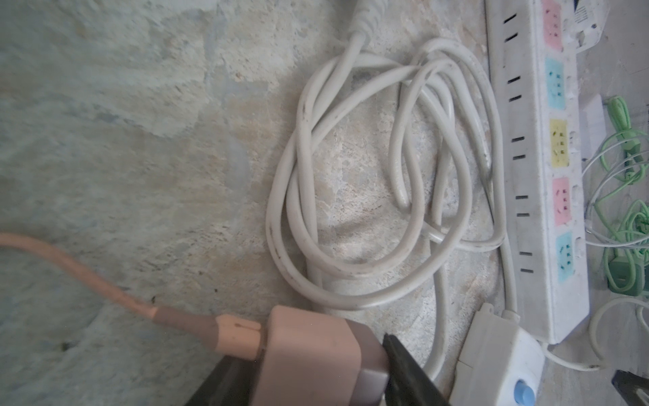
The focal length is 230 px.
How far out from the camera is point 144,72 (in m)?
0.082

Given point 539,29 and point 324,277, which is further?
point 539,29

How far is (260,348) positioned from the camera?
7.4cm

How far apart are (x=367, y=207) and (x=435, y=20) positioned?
0.447 feet

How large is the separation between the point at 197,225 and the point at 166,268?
0.059ft

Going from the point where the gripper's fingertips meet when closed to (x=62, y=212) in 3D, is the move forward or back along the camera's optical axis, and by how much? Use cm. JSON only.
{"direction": "back", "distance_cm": 2.2}

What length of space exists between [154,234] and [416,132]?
15.3cm

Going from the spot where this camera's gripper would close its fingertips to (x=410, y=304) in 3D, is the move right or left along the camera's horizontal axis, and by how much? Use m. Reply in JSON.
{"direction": "right", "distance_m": 0.064}

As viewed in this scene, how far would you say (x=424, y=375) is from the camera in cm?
6.7

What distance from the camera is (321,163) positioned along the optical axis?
11.6 cm

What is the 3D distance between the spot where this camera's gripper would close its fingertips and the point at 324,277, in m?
0.032

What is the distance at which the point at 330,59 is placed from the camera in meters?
0.117

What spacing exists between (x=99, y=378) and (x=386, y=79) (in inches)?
6.53

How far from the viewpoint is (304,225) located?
101mm

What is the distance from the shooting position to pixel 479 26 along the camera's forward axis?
0.181 meters

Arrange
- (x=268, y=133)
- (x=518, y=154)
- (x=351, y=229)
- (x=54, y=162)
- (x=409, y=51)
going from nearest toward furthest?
(x=54, y=162) → (x=268, y=133) → (x=351, y=229) → (x=409, y=51) → (x=518, y=154)

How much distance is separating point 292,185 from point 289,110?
3.4 centimetres

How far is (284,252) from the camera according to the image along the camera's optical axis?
10.0 cm

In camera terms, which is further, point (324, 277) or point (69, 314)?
point (324, 277)

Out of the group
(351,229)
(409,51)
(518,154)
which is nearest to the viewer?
(351,229)

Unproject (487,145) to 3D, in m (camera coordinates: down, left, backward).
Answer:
(-0.052, -0.139, -0.181)

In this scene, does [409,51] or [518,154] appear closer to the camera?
[409,51]

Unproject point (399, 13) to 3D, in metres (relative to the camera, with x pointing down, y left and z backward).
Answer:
(-0.117, -0.053, -0.140)

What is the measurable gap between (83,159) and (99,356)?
6.2 centimetres

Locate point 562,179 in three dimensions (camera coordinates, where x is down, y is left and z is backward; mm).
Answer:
(-27, -198, -180)

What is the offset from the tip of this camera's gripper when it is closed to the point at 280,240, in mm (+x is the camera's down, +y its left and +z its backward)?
(-41, 14, -5)

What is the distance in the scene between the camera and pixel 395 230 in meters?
0.139
